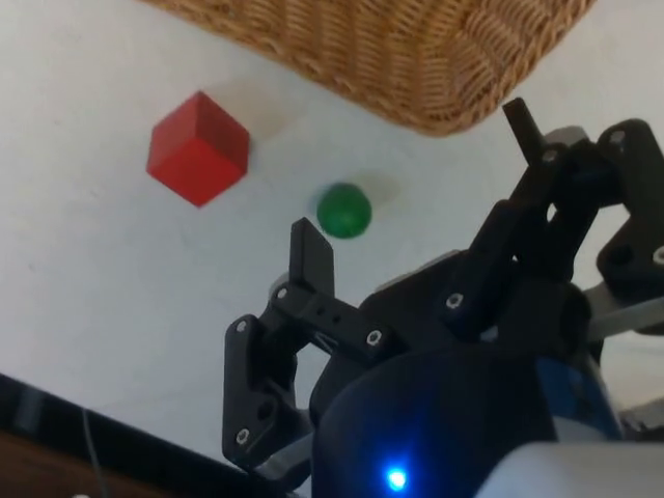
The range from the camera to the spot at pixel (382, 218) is 55 centimetres.
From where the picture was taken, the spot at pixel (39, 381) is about 70 centimetres away.
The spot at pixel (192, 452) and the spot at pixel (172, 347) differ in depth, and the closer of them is the spot at pixel (172, 347).
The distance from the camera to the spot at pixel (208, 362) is 70 centimetres.
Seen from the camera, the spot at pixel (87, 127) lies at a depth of 45 centimetres.
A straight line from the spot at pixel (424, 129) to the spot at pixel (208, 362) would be 41 centimetres long.
